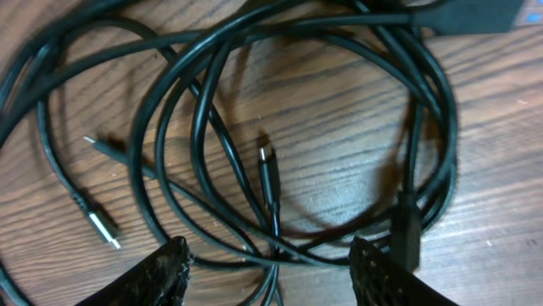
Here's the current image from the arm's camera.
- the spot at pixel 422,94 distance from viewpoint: 10.8cm
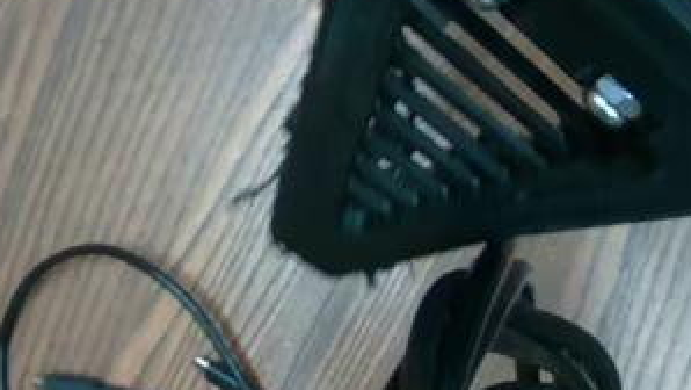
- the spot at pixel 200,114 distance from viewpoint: 35.5cm
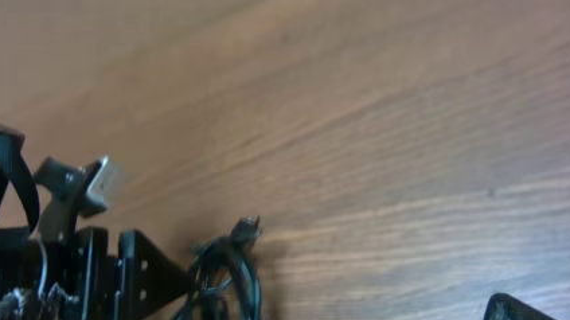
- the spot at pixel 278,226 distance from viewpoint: 42.0cm
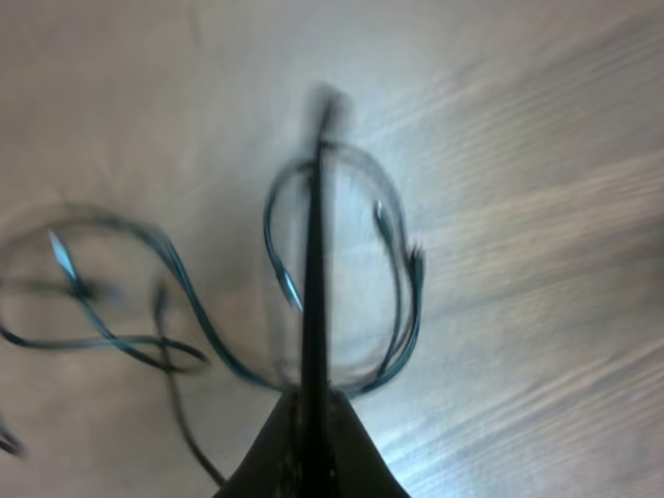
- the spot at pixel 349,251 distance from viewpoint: 38.8cm
